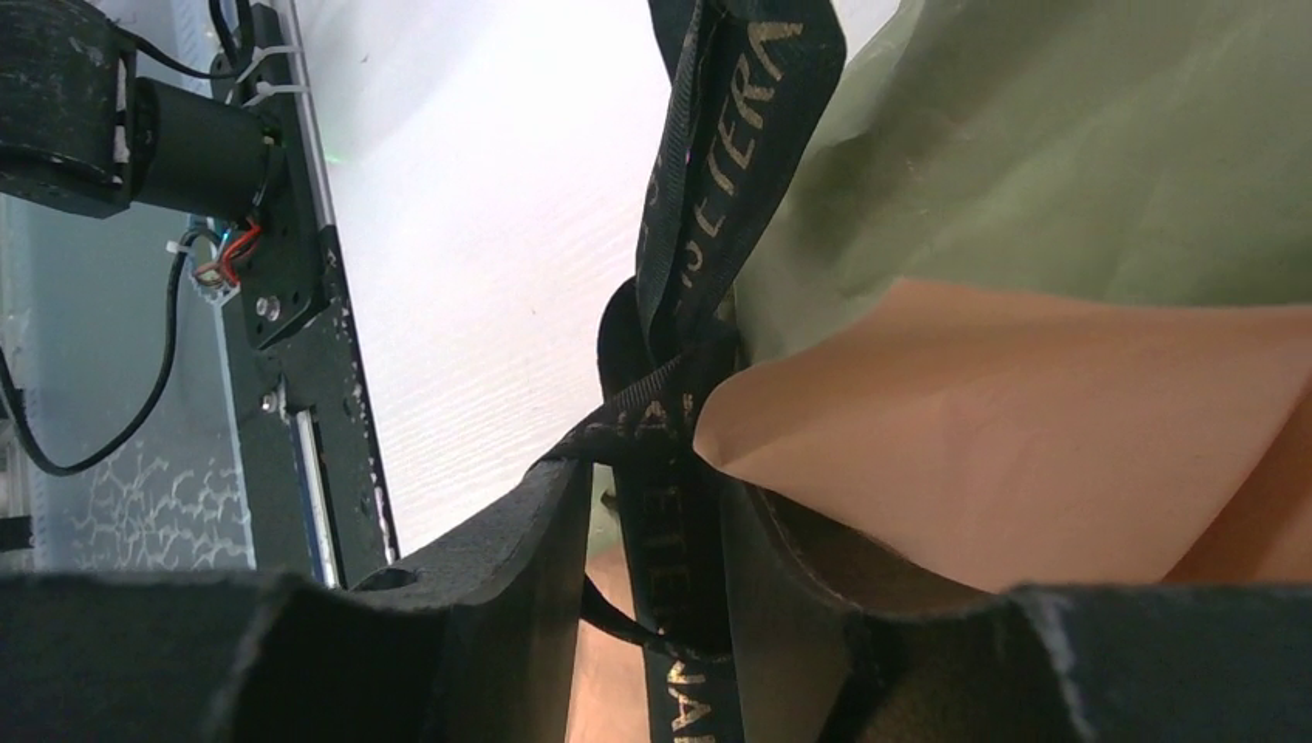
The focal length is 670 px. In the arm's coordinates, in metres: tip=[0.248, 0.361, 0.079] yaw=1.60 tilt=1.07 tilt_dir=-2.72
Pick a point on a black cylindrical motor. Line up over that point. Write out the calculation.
Black cylindrical motor: pixel (194, 147)
Going straight down, the gripper lands at: (783, 437)
Error right in the picture ≈ -0.287 m
Error up in the picture ≈ 0.138 m
Picture right, in the arm's axes = (cos(yaw), sin(yaw)) = (cos(1.60), sin(1.60)) = (-0.029, 1.000)
Picture up, in the arm's axes = (-sin(yaw), cos(yaw)) = (-1.000, -0.029)
Move = error right × picture right + error up × picture up = -0.287 × (-0.029, 1.000) + 0.138 × (-1.000, -0.029) = (-0.130, -0.291) m
New position = tip + move = (0.248, 0.361) + (-0.130, -0.291) = (0.118, 0.070) m
Length of the move = √((-0.130)² + (-0.291)²) = 0.319 m
Lined up already (within 0.02 m)? 0.319 ≥ 0.02, so no
